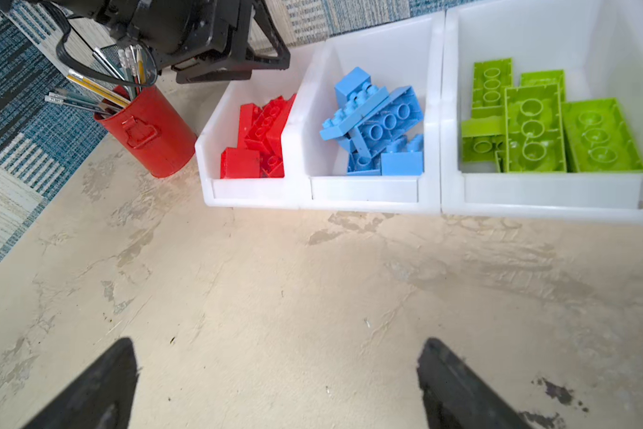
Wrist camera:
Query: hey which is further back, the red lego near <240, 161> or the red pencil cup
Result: The red pencil cup is the farther one.
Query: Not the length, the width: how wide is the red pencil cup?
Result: 110 mm, roughly.
